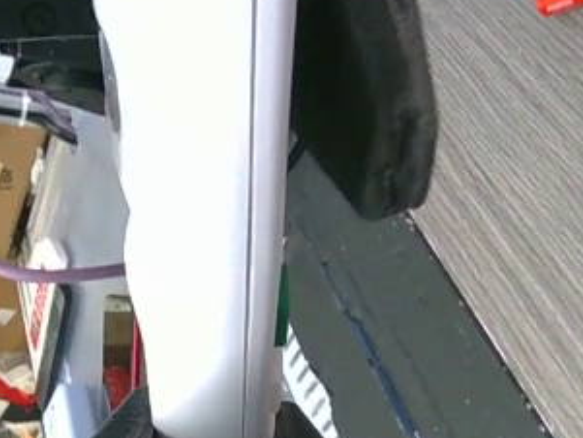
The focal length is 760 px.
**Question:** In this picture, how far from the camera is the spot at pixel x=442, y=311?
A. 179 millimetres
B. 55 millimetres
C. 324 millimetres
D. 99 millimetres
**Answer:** C

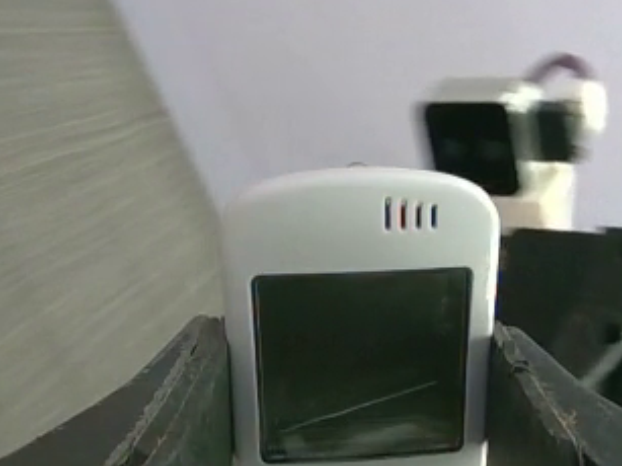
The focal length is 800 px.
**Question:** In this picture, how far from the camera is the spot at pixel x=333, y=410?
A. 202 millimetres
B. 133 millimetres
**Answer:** B

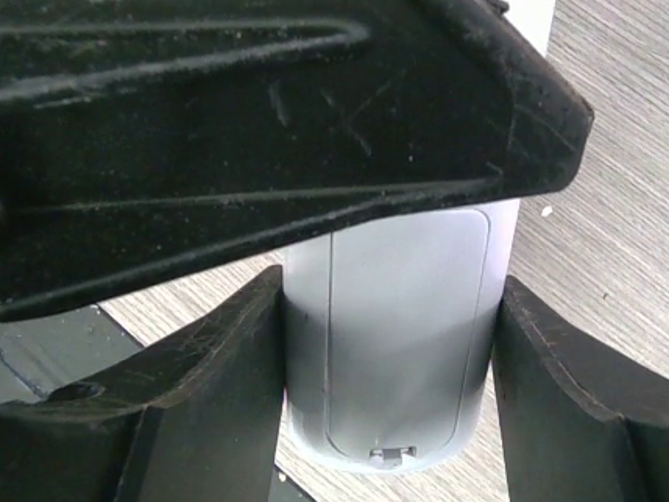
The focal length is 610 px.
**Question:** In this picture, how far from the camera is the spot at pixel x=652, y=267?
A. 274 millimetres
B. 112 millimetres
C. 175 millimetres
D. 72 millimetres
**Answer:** A

